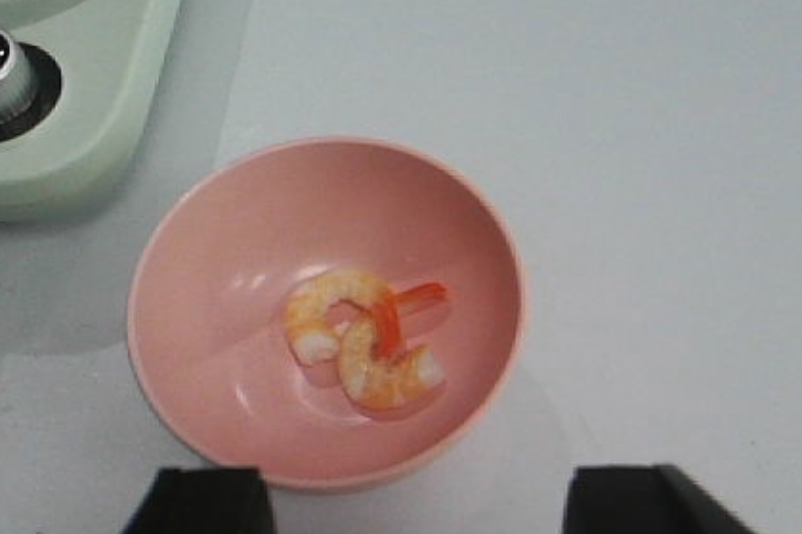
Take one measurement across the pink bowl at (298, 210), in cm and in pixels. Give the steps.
Physical size ≈ 13.4 cm
Opposite edges: (128, 313), (522, 313)
Apparent size = 522 − 128 = 394 px
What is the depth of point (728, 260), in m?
0.389
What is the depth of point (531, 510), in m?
0.338
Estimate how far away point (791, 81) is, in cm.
43.7
